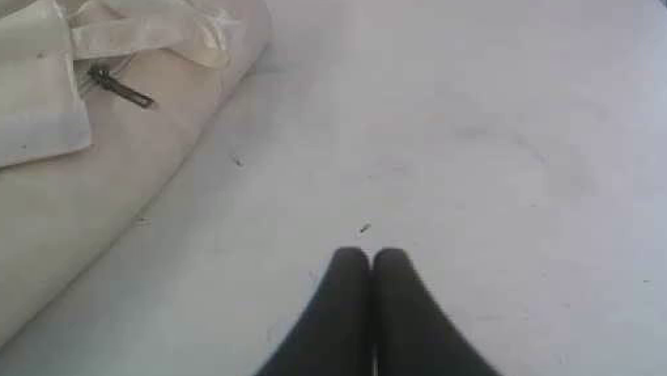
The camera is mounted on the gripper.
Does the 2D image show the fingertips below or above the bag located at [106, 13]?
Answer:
Below.
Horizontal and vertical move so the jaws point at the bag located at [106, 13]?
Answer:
Left 14.7 centimetres, up 0.3 centimetres.
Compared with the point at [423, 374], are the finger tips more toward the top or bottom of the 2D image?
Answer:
Top.
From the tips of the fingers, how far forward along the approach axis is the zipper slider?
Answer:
24.3 centimetres.
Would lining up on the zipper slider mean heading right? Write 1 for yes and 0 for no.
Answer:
0
